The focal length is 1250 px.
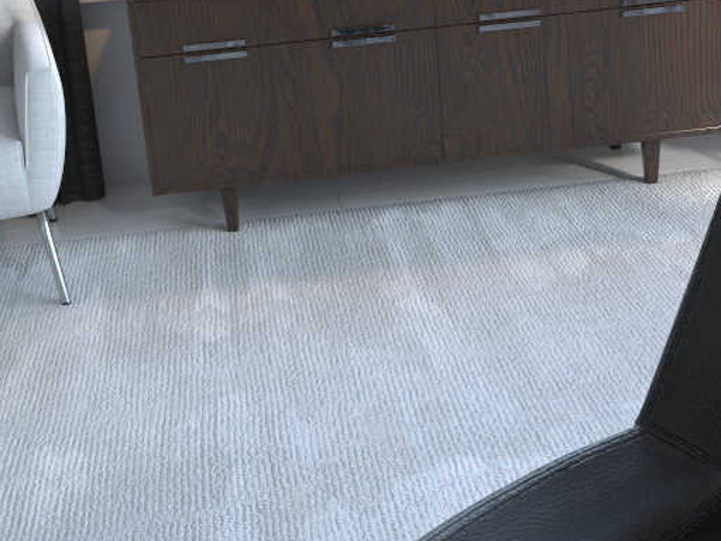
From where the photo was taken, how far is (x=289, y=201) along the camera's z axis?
3207 millimetres

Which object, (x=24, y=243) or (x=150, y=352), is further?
(x=24, y=243)

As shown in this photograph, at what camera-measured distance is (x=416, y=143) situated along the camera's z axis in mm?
2964

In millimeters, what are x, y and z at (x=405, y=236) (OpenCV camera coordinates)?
(105, -80, 2935)

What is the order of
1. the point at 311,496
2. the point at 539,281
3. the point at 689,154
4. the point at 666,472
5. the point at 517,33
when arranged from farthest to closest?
the point at 689,154, the point at 517,33, the point at 539,281, the point at 311,496, the point at 666,472

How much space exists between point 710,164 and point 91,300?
159cm

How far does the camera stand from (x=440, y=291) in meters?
2.65

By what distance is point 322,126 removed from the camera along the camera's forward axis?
2920 millimetres

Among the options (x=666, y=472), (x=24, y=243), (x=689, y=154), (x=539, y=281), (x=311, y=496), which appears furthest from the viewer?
(x=689, y=154)

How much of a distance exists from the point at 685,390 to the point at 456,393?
3.13ft

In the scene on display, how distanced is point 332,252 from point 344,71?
42 cm

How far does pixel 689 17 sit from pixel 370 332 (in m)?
1.12

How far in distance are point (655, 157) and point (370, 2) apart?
0.82 meters

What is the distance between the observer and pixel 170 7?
276cm

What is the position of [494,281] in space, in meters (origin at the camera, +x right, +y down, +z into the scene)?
(0.28, 0.02, 2.68)

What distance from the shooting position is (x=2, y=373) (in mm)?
2457

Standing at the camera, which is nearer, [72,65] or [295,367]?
[295,367]

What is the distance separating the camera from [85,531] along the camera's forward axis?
6.46 feet

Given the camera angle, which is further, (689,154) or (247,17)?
(689,154)

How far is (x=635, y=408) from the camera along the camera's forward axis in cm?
217

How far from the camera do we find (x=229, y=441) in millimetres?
2167

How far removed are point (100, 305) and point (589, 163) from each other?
53.0 inches

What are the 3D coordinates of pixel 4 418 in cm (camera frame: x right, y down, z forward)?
(-65, 27, 230)
